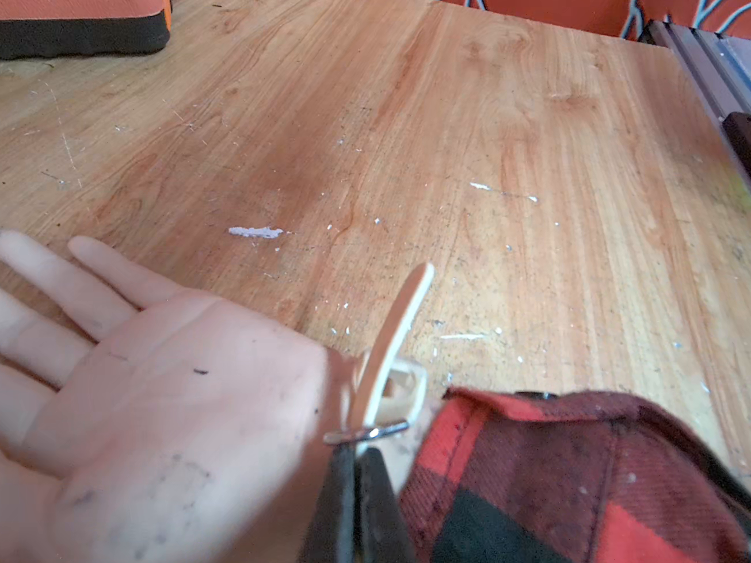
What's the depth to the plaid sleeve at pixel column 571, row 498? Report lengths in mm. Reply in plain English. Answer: From where the picture was taken, the plaid sleeve at pixel column 571, row 498 is about 95 millimetres away.
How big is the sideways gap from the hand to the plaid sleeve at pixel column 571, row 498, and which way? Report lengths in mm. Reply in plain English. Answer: Laterally, the plaid sleeve at pixel column 571, row 498 lies away from the gripper tips by 52 millimetres right.
